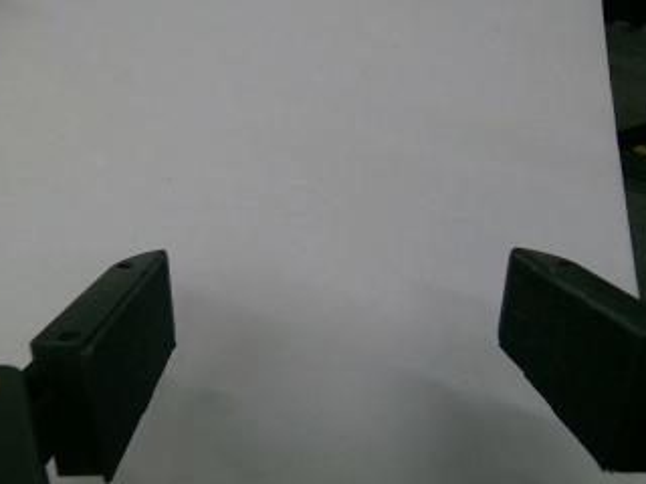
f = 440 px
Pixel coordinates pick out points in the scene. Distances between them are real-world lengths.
1. How far is the point at (368, 319) to the point at (330, 83)? A rough figure will do. Use a full sentence.
The 3D distance between the point at (368, 319) and the point at (330, 83) comes to 119 mm.
2. Is it the case that the point at (330, 83) is closer to the camera than the point at (368, 319)? Return a boolean.
False
3. In terms of distance to the camera, which is greater: the point at (114, 341) or the point at (550, 448)? Use a full sentence.
Ranking the point at (114, 341) and the point at (550, 448) by depth, the farther comes out as the point at (550, 448).
4. depth of the point at (295, 138)
A rough figure will do. Use a full sentence.
Looking through the camera, the point at (295, 138) is about 173 mm away.
5. Does the point at (346, 103) fall at a range of less than 90 mm from the camera? Return a boolean.
False
6. Compute the depth of the point at (249, 99) in camera coordinates. A rough figure will do. Tell me briefly.
The point at (249, 99) is at a depth of 185 mm.
